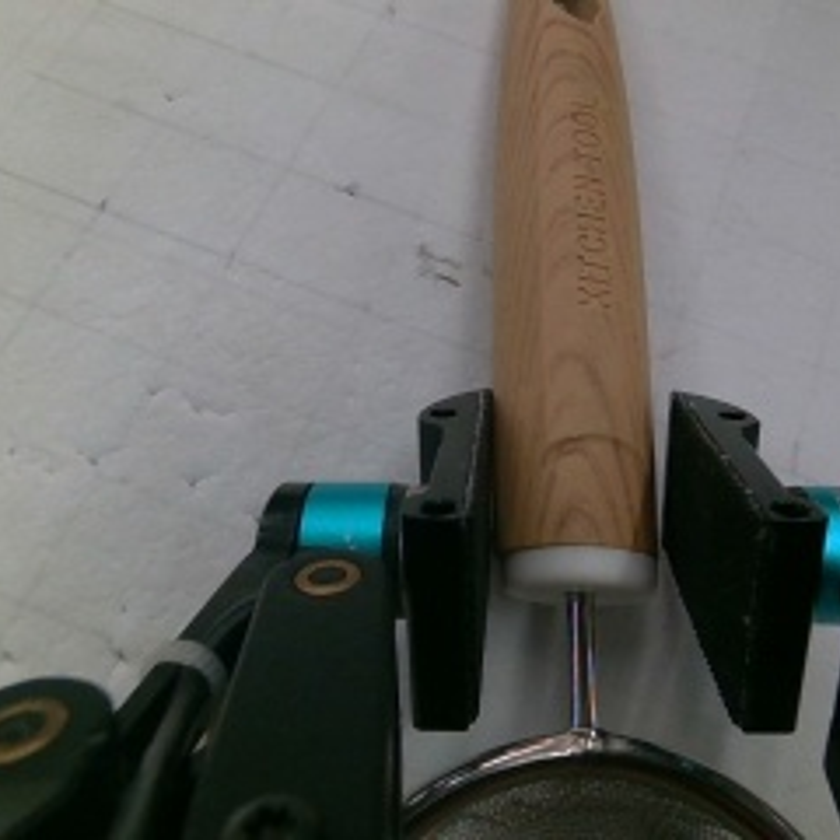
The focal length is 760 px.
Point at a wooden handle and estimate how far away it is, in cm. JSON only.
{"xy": [575, 498], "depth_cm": 8.1}
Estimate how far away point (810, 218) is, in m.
0.14
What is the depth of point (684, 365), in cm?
12.2
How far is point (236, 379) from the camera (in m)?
0.12
